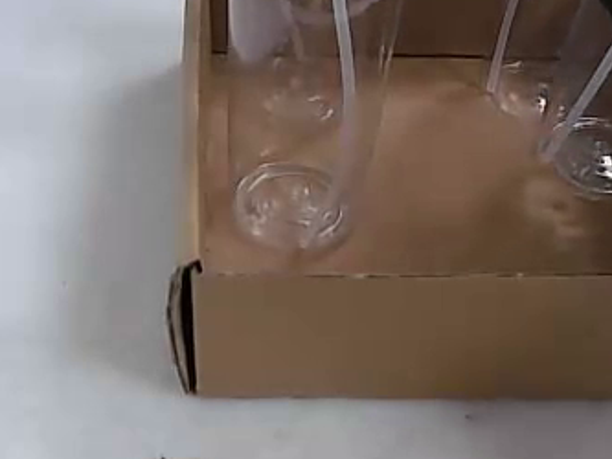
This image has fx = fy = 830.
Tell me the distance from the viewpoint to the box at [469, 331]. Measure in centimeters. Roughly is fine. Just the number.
22
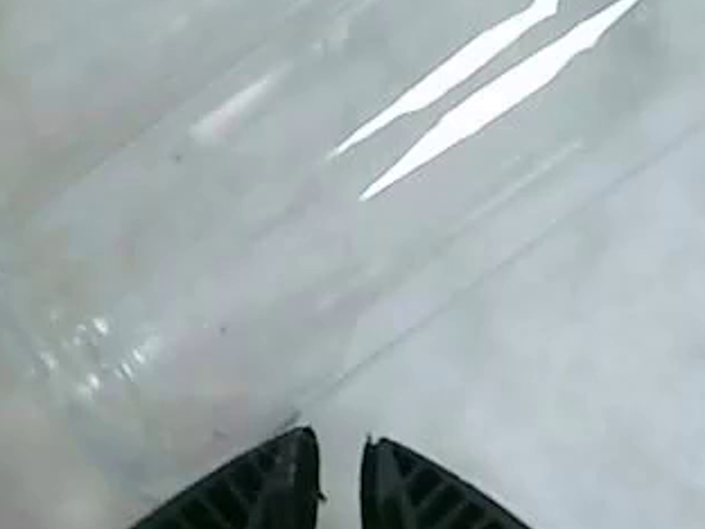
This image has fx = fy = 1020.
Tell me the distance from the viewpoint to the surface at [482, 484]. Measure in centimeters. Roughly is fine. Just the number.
14
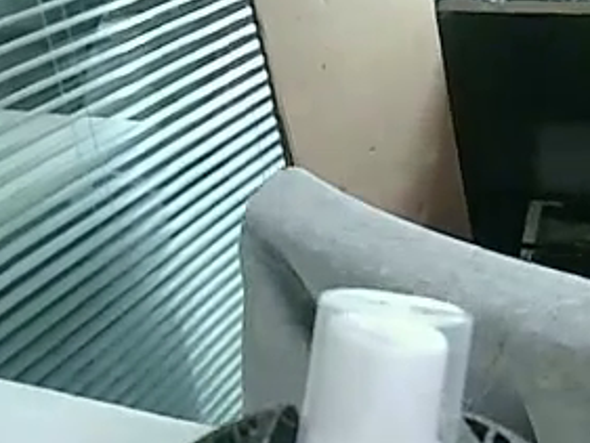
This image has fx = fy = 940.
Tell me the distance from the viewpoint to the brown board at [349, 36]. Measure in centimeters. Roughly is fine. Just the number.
128
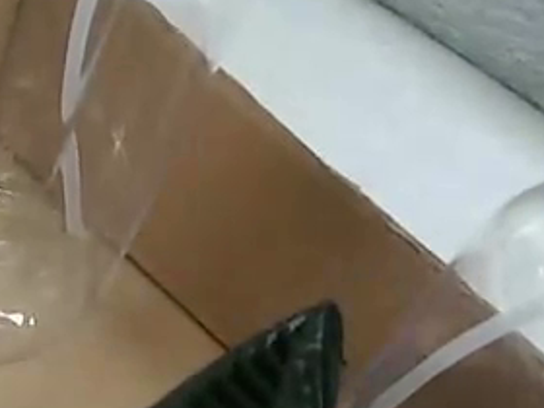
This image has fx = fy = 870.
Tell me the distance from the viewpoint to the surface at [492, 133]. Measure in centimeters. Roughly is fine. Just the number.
30
